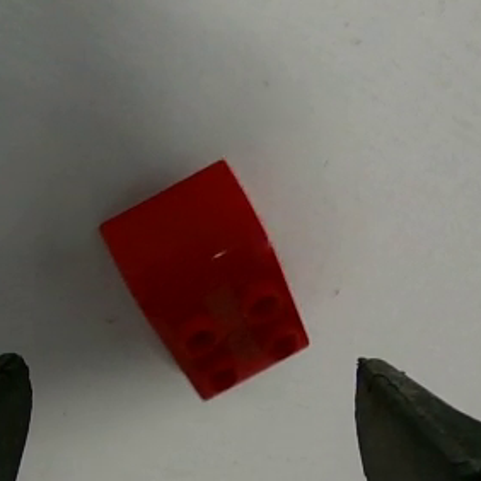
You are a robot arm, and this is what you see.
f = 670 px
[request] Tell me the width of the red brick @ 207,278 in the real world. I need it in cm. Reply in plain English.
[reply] To grasp the red brick @ 207,278, the gripper must open about 3.1 centimeters.
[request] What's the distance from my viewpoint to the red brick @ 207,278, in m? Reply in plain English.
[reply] The z-distance from the camera to the red brick @ 207,278 is 0.144 meters.
